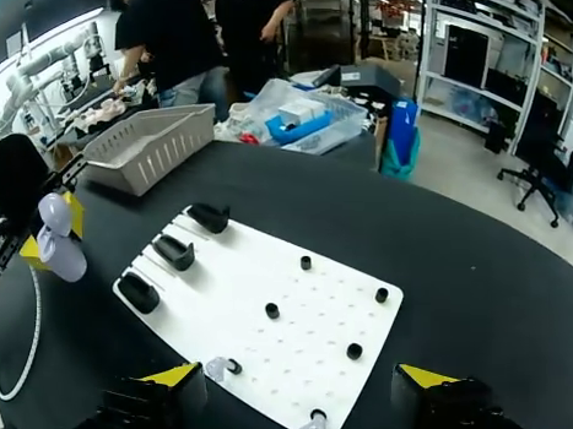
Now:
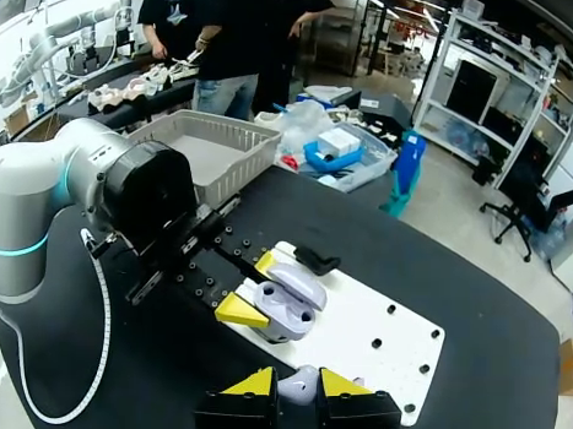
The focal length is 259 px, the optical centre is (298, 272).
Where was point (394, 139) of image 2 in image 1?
[381, 106]
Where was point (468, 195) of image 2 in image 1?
[482, 164]
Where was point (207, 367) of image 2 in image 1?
[100, 340]
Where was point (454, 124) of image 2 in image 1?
[458, 94]
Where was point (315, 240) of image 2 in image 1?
[232, 198]
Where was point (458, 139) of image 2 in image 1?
[464, 108]
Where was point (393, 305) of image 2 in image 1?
[308, 257]
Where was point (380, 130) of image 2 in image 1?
[367, 101]
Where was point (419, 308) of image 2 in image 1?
[360, 261]
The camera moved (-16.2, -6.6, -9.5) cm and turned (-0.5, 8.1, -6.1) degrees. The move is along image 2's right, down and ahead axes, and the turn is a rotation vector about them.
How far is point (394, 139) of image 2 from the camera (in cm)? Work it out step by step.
Match in image 1: (381, 106)
Lens distortion: too large to triangulate
Depth by eye ≈ 111.8 cm
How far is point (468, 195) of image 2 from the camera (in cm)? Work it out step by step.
Match in image 1: (482, 164)
Lens distortion: too large to triangulate
Depth by eye ≈ 205.0 cm
